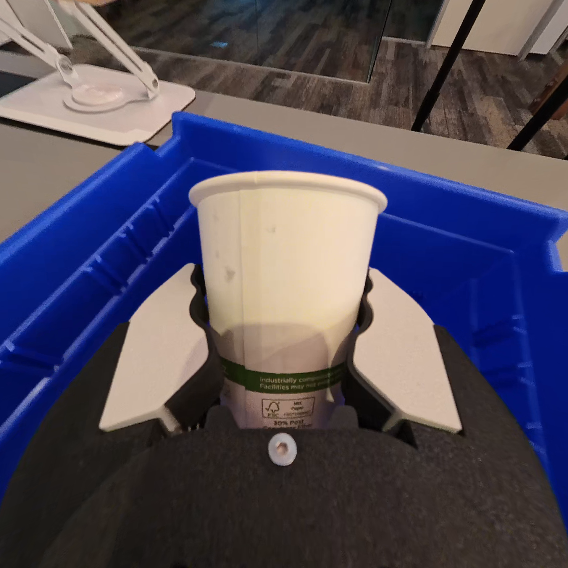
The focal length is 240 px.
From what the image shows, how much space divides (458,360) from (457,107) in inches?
106.28

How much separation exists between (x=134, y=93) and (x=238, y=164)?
0.329 meters

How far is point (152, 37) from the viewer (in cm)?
250.1

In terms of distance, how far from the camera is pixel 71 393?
6.2cm

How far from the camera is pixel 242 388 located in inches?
3.83

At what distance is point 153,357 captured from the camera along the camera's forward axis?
72 mm

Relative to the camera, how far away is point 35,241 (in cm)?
9.2

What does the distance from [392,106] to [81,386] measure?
2506 mm

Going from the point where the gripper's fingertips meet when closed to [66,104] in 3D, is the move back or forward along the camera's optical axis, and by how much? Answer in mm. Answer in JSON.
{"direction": "forward", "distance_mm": 180}

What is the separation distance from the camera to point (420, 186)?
0.122 meters

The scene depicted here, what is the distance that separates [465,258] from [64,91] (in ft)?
1.751

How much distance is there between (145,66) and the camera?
1.004 feet

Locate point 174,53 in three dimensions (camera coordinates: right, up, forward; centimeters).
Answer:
(-105.9, 221.8, 229.5)

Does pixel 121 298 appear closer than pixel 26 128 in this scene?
Yes

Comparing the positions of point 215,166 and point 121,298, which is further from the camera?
point 215,166

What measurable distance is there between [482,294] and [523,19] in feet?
13.539

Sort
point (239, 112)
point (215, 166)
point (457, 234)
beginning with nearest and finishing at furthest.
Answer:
point (457, 234) < point (215, 166) < point (239, 112)

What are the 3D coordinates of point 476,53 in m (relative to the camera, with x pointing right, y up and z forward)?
(2.090, 2.508, 2.592)

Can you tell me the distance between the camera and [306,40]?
8.530 ft

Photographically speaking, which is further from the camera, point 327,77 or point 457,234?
point 327,77

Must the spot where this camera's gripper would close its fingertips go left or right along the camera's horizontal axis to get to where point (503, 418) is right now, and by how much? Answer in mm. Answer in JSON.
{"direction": "right", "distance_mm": 55}

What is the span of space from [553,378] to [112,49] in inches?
17.62

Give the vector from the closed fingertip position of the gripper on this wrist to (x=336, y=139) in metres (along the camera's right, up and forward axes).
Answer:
(0.071, 0.184, 0.176)

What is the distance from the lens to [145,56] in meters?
2.233

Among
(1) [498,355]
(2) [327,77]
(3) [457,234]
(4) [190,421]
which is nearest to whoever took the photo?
(4) [190,421]

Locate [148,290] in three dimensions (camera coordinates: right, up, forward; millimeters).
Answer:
(-86, -4, 152)

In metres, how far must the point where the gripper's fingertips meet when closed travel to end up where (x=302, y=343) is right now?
0.063
